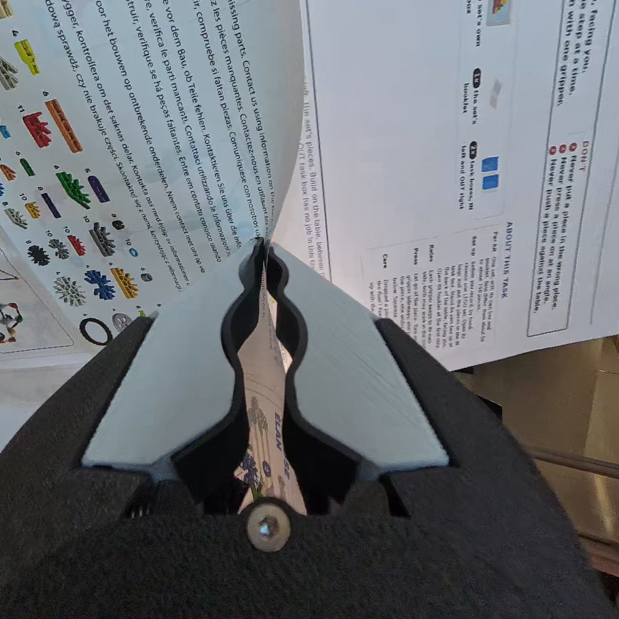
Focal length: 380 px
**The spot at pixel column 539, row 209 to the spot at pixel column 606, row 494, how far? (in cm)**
497.2

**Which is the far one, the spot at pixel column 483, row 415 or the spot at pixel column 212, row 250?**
spot at pixel column 212, row 250

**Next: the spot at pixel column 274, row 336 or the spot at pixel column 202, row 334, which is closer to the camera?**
spot at pixel column 202, row 334

